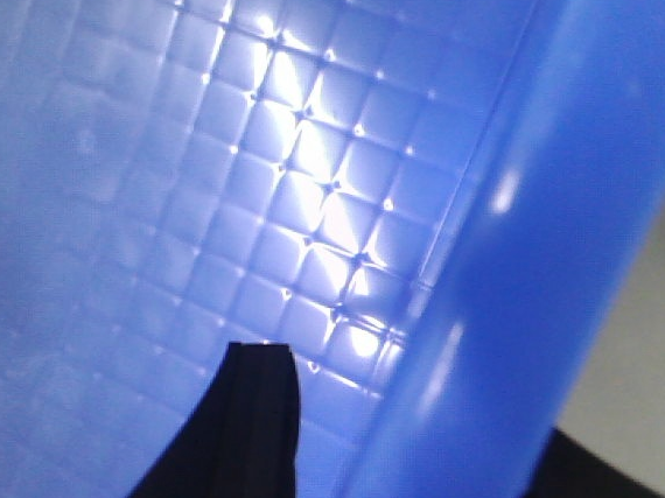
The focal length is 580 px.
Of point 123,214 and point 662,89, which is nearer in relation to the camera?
point 662,89

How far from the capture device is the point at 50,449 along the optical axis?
25.6cm

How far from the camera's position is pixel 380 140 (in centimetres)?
21.7

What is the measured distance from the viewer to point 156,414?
247 millimetres

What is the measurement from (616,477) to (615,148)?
0.137 ft

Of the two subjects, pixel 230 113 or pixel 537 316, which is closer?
pixel 537 316

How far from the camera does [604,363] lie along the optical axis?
0.22m

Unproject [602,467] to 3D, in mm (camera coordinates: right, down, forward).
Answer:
(35, 29, 77)

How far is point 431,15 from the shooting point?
0.677 ft

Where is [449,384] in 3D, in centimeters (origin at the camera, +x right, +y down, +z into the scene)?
(1.6, 1.8, 7.8)

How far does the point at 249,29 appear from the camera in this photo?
22.4 cm

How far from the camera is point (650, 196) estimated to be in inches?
2.82

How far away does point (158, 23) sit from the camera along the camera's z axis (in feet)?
0.76

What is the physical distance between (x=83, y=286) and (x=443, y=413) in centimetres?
20.6

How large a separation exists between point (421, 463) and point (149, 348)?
188 millimetres

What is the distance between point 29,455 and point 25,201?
111 mm

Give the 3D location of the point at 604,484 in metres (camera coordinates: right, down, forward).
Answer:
(0.033, 0.029, 0.072)

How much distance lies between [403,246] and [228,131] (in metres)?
0.08

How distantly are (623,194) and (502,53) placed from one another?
5.82 inches

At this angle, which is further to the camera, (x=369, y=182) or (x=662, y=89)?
(x=369, y=182)

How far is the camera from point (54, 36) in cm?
23.8
